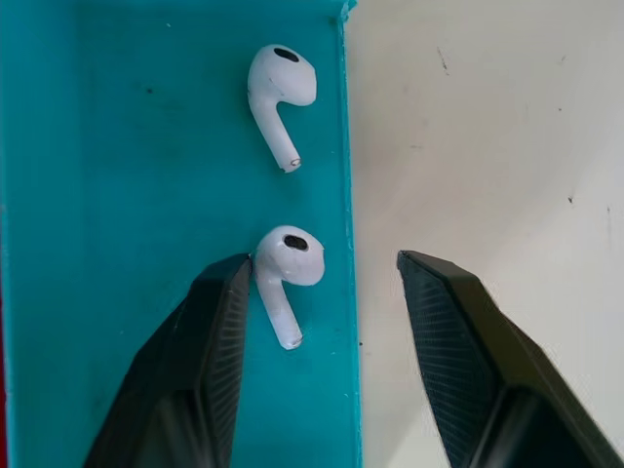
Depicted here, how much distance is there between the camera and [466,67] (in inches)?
5.80

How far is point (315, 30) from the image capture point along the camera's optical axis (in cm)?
12.8

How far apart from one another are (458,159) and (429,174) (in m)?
0.01

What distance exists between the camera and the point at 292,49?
0.12 m

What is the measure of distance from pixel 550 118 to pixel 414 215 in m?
0.07

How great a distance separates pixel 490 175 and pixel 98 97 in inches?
5.55

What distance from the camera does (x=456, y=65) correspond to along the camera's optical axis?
146 mm

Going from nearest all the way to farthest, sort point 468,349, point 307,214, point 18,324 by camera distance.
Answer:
point 468,349 < point 18,324 < point 307,214

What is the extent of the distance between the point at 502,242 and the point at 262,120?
0.10m

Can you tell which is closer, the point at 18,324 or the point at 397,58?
the point at 18,324

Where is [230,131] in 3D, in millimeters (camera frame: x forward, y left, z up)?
(123, 24, 33)

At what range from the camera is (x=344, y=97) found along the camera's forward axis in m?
0.13

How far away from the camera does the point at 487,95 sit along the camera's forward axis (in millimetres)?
149

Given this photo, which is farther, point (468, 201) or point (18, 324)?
point (468, 201)

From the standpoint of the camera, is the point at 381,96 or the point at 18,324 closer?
the point at 18,324

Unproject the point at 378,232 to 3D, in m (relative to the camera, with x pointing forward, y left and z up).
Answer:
(0.135, -0.025, 0.001)

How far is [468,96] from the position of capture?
0.15m

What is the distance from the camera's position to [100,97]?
118 millimetres

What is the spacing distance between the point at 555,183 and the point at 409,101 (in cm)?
7.0

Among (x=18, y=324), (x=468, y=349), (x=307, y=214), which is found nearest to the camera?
(x=468, y=349)

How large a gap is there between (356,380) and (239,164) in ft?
0.27

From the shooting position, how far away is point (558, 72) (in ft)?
0.51

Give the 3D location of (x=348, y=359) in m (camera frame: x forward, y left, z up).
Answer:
(0.131, -0.014, -0.042)
